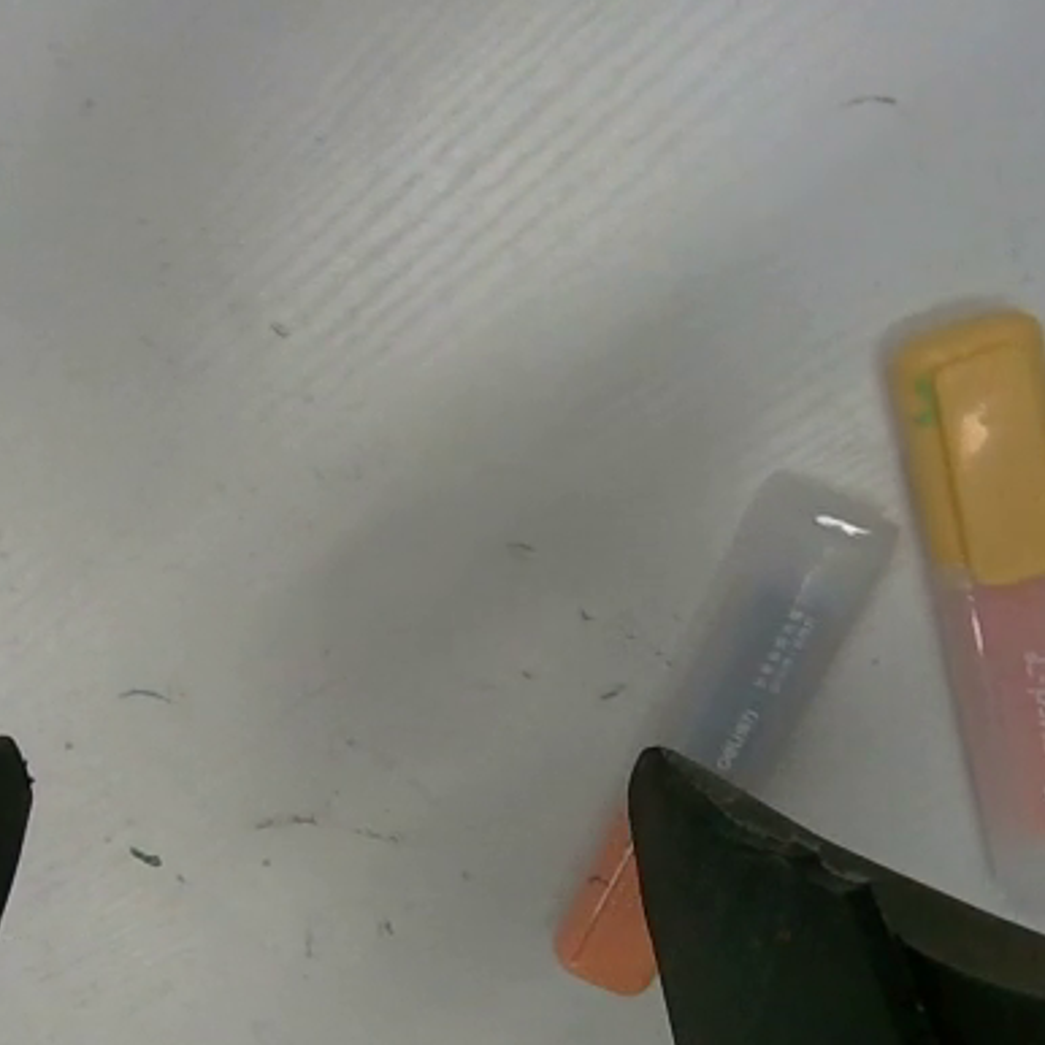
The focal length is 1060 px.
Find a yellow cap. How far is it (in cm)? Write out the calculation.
Location: (973, 388)
Edges: (958, 324), (1016, 581)
Span in the image = √((1016 − 958)² + (581 − 324)²) = 263 px
Actual span ≈ 4.6 cm
Depth = focal length × actual span ÷ span in the image = 1060 × 4.6 ÷ 263 = 18.5 cm
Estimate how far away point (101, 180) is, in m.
0.213
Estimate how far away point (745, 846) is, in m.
0.108
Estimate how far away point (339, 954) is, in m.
0.267
